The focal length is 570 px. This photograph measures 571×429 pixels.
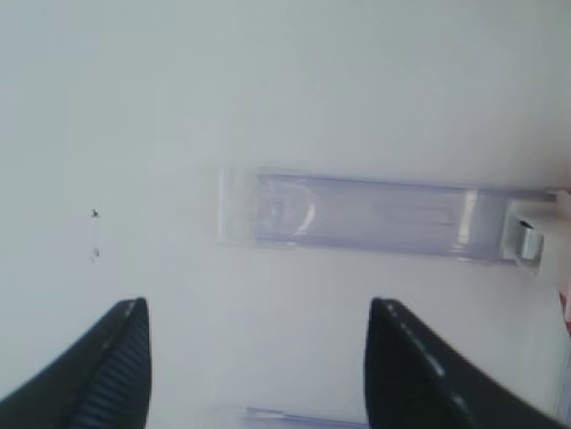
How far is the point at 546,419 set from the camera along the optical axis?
7.8 centimetres

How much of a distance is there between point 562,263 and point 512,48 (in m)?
0.089

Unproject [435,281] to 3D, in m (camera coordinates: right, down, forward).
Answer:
(0.069, 0.031, 0.274)

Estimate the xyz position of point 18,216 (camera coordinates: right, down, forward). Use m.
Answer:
(-0.132, 0.001, 0.278)

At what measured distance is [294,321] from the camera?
285 mm

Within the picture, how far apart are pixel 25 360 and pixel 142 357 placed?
228 millimetres

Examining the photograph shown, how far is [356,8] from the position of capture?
24.0 centimetres

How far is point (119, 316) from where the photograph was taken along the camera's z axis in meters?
0.105

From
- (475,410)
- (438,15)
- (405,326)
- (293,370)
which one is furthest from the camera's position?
(293,370)

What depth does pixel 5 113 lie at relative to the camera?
263 mm

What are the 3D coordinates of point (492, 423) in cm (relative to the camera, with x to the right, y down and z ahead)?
(2.6, 2.6, 7.6)

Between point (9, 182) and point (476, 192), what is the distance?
218 millimetres

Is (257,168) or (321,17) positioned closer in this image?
(321,17)

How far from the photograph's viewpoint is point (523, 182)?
10.10 inches

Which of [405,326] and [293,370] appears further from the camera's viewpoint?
[293,370]

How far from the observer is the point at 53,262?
0.285 meters

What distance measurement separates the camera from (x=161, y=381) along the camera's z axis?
301mm

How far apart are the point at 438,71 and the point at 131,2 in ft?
0.444

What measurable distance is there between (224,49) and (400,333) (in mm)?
179

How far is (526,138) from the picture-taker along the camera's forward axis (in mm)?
251

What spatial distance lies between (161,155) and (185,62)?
44 mm

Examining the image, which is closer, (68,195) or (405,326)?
(405,326)

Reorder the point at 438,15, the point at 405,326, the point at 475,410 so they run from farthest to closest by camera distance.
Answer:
1. the point at 438,15
2. the point at 405,326
3. the point at 475,410
